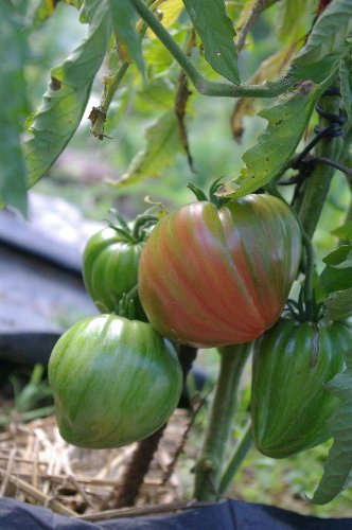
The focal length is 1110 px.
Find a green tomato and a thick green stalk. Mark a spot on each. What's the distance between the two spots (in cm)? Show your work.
Green tomato: at (112, 382), depth ≈ 55.7 cm
Thick green stalk: at (220, 421), depth ≈ 67.9 cm
Gap across the image ≈ 6.9 cm
Depth gap = 67.9 - 55.7 = 12.2 cm
Straight-line distance = sqrt(gap across the image^2 + depth gap^2) = sqrt(6.9^2 + 12.2^2) = 14.0 cm
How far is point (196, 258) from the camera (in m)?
0.54
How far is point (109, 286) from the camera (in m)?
0.62
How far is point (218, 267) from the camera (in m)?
0.54
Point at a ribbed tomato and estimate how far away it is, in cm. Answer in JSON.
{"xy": [220, 269], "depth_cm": 53.5}
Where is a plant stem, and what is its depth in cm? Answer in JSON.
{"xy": [146, 447], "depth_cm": 68.3}
